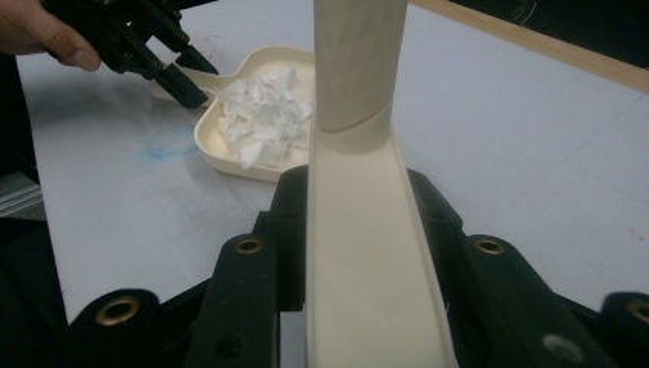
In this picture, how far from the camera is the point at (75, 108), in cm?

It's about 32.8 centimeters away.

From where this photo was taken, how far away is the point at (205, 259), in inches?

The point at (205, 259) sits about 8.2 inches away.

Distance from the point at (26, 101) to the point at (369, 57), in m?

Roughly 0.410 meters in a straight line.

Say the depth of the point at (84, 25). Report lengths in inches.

Close to 9.3 inches.

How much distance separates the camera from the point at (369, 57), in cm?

It's roughly 8.5 centimeters from the lens.

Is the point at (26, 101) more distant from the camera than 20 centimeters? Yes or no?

Yes.

